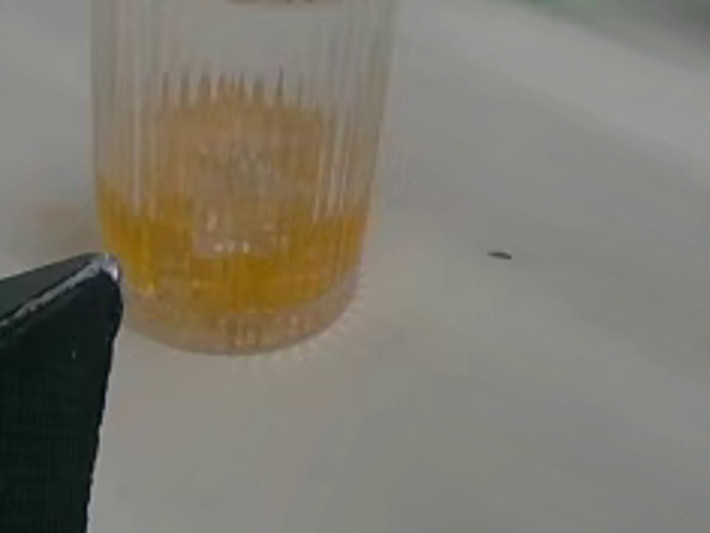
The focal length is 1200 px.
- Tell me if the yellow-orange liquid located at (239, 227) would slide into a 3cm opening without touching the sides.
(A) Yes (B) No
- B
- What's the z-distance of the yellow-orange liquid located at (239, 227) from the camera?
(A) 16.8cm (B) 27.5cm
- B
